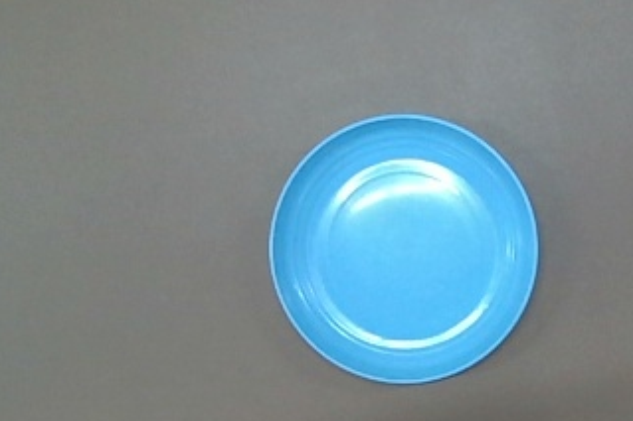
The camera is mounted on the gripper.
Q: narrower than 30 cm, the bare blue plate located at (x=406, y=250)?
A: Yep
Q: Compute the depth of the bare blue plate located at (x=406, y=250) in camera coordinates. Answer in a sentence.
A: The range from the camera to the bare blue plate located at (x=406, y=250) is 0.582 m.
